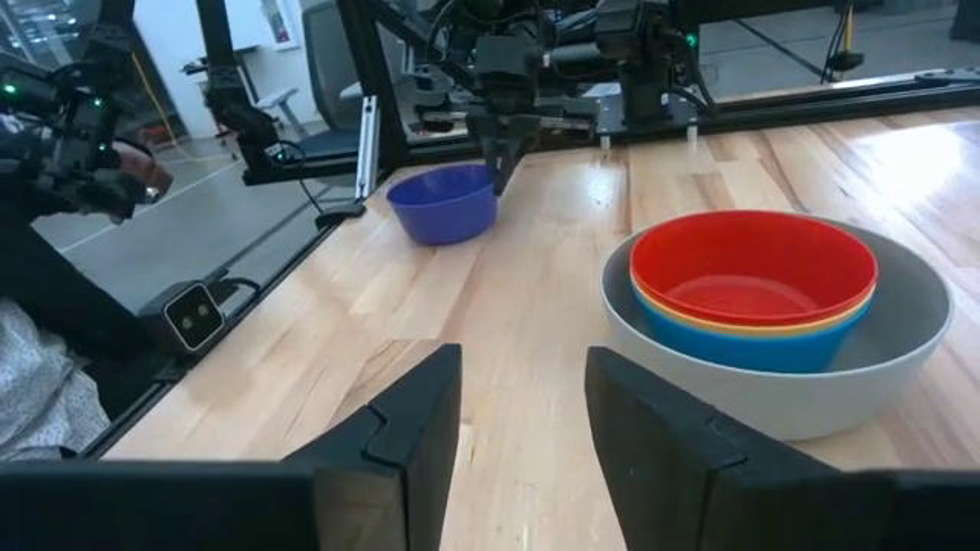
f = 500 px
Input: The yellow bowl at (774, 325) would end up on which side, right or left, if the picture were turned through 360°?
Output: right
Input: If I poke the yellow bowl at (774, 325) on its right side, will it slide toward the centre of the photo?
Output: yes
